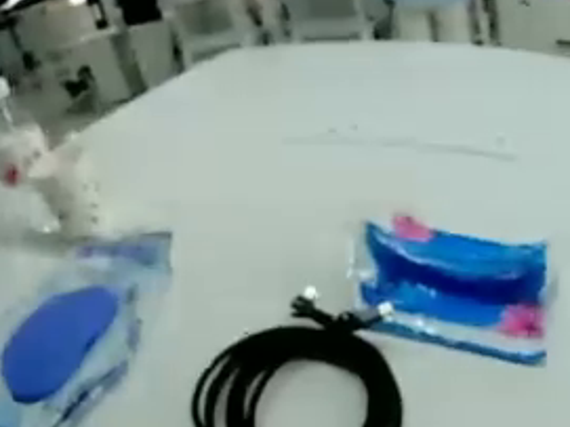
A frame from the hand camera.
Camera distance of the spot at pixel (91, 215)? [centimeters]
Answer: About 39.1 cm
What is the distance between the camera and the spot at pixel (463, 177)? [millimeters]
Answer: About 405 mm
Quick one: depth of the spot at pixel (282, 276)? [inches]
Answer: About 12.4 in
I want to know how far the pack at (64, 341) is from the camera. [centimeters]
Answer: About 26.7 cm
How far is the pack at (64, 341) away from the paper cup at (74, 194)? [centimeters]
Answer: About 15.5 cm
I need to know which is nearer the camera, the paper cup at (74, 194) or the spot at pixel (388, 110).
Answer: The paper cup at (74, 194)
